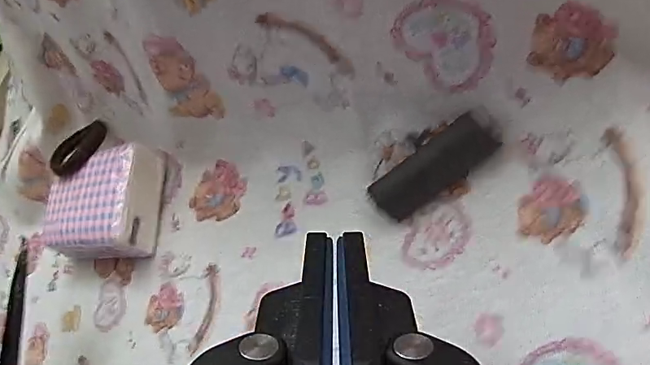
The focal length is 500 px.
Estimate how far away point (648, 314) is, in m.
0.118
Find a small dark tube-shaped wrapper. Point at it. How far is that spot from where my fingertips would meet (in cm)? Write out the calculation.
Where the fingertips would meet: at (336, 255), depth ≈ 12.9 cm
Small dark tube-shaped wrapper: at (435, 167), depth ≈ 17.1 cm
Forward = object depth − fingertip depth = 17.1 − 12.9 = 4.2 cm
Right of the fingertips ≈ 3.5 cm
Down from the fingertips ≈ -1.9 cm
Distance = √(forward² + right² + down²) = √(4.2² + 3.5² + (-1.9)²) = 5.8 cm
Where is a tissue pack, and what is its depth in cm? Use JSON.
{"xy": [102, 209], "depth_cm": 22.1}
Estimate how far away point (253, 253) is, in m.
0.202
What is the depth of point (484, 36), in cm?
16.1
